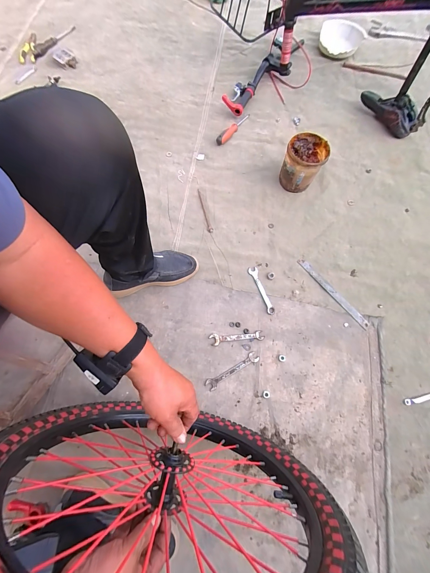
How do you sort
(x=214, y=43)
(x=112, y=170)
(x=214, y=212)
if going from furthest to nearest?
(x=214, y=43) > (x=214, y=212) > (x=112, y=170)

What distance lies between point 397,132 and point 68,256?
109.7 cm

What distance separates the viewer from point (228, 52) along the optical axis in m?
1.037

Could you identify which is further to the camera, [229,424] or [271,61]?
[271,61]

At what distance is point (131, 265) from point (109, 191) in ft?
0.827

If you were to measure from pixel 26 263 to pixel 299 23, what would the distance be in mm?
1398

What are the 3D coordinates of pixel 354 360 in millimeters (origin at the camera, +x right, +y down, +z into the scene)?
(381, 201, 645)

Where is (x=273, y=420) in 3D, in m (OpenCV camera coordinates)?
(0.149, 0.341, 0.605)

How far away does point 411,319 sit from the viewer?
2.217 ft

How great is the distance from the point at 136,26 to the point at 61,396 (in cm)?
157.5

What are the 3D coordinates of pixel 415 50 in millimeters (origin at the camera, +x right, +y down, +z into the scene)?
(788, -928, 932)

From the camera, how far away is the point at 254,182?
824 mm

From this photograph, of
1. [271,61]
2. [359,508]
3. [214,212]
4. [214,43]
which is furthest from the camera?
[214,43]

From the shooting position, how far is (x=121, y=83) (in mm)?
1014

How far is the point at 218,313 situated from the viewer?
2.266 ft

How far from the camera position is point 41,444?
1.170 feet

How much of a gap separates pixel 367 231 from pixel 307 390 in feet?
1.733

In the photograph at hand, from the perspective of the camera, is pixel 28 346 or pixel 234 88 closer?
pixel 28 346

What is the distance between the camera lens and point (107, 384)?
33.5 cm

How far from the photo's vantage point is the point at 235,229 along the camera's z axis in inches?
30.69

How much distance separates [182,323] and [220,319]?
0.110 meters

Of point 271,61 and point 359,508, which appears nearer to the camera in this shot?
point 359,508

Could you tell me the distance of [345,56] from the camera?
935mm
